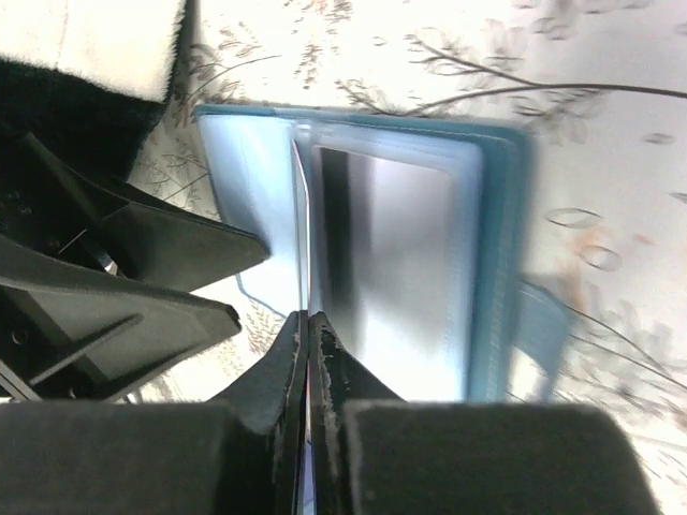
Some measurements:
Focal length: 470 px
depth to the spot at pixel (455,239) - 13.4 centimetres.
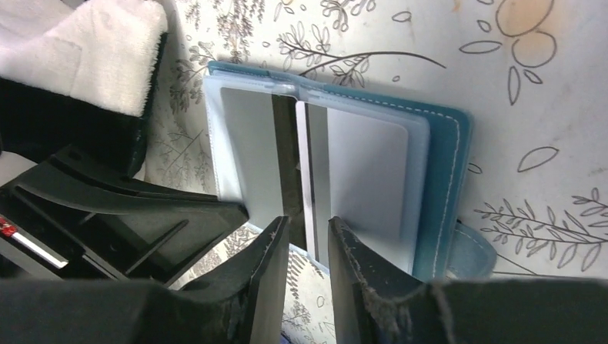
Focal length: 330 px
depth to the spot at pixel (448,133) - 10.4 centimetres.
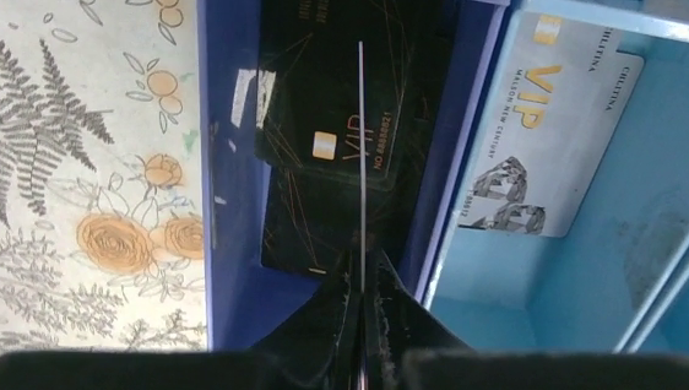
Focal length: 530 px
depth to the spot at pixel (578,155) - 21.3 centimetres.
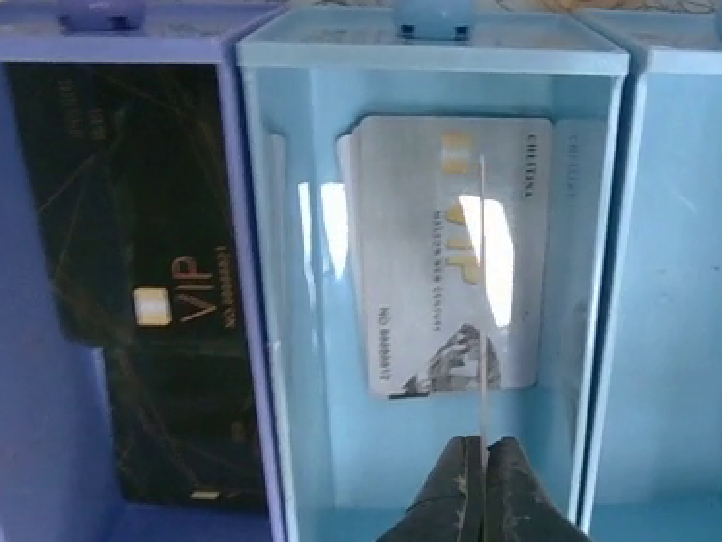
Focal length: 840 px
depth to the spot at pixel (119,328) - 25.3 centimetres.
